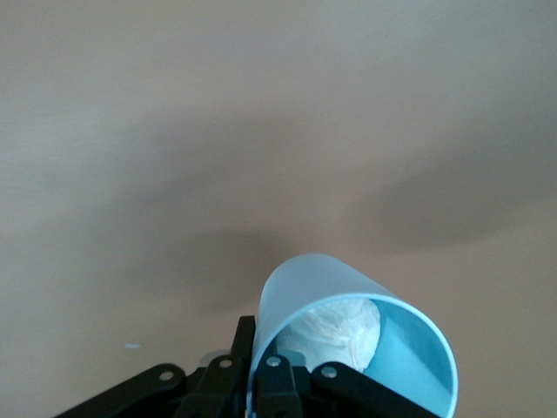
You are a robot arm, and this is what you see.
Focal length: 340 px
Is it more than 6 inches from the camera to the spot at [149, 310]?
yep
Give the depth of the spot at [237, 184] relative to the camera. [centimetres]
Roughly 26.8 centimetres from the viewpoint.
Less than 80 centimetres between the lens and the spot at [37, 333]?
yep
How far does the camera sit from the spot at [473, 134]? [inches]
It's 9.6 inches away.
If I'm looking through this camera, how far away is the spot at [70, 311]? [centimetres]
32.4 centimetres.
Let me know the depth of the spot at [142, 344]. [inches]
13.3 inches from the camera.
